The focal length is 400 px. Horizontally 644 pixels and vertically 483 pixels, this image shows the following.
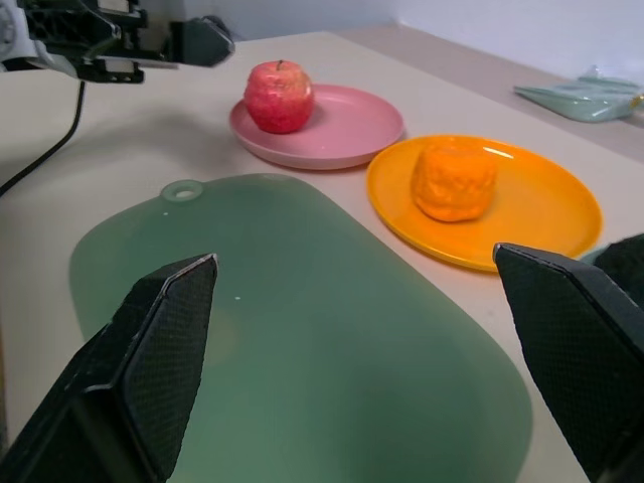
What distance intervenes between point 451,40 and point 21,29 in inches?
26.72

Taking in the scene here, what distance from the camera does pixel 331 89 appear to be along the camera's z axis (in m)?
0.503

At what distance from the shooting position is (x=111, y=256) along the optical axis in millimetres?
299

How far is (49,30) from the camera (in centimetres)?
26.5

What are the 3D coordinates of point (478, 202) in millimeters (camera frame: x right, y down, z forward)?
(132, -31, 324)

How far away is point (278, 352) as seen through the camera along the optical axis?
0.242 m

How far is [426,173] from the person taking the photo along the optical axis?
12.45 inches

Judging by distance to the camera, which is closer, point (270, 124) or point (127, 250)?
point (127, 250)

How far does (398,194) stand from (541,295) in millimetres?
287

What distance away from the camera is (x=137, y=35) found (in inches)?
10.96

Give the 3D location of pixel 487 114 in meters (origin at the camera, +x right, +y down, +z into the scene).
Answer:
(0.224, -0.166, 0.517)

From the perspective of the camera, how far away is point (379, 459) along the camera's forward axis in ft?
0.645

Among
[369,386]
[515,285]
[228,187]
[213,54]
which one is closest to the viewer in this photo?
[515,285]

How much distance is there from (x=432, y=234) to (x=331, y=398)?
0.162m

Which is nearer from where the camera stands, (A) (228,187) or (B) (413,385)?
(B) (413,385)

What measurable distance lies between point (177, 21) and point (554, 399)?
31.8 cm

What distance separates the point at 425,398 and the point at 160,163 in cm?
32.5

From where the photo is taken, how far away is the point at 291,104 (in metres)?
0.414

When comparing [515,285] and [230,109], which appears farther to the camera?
[230,109]

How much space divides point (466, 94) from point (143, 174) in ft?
1.485

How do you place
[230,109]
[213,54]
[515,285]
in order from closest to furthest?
1. [515,285]
2. [213,54]
3. [230,109]

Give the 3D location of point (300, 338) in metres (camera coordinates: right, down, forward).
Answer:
(-0.010, 0.061, 0.250)

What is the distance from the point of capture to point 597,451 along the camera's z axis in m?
0.065
